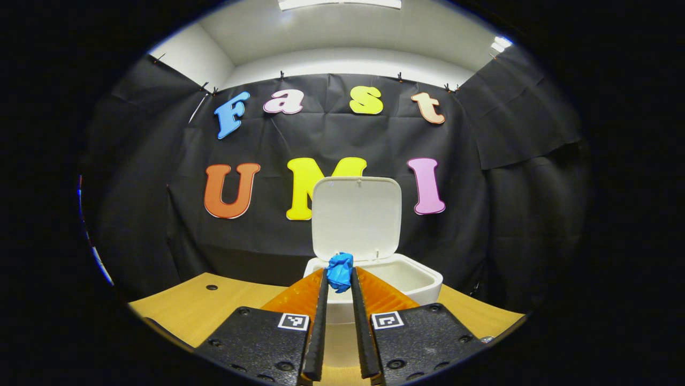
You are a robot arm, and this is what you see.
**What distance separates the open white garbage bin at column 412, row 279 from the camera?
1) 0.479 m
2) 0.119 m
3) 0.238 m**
3

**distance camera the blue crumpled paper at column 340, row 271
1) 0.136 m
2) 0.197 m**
1

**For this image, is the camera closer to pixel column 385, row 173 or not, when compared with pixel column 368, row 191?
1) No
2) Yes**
1

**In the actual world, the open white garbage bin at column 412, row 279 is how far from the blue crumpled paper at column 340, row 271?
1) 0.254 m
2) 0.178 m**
2

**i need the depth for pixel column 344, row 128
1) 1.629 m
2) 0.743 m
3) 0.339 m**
2

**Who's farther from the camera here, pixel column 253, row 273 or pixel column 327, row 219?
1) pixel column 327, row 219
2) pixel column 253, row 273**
2

